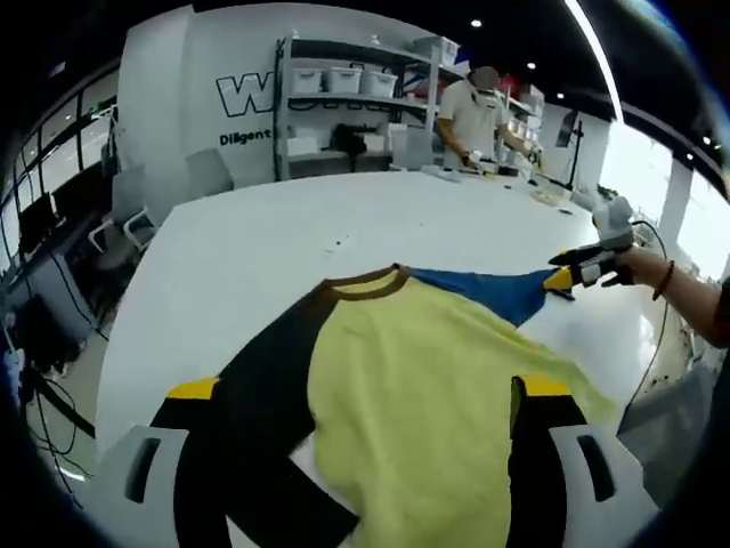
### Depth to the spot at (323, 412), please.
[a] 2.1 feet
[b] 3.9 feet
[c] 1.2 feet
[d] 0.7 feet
[d]

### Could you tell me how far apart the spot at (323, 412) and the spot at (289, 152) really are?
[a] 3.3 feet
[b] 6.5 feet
[b]

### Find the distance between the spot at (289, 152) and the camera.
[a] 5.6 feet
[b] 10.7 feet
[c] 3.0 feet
[a]

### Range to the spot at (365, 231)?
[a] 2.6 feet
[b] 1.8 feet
[b]

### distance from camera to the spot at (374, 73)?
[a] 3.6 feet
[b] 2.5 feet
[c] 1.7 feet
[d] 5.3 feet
[d]

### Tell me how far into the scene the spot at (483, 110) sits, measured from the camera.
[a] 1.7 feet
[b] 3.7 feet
[b]

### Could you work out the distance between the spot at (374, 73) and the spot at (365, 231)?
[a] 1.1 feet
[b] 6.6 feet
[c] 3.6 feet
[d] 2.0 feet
[b]

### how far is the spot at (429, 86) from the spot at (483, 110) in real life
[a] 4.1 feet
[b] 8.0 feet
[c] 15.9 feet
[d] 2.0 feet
[a]

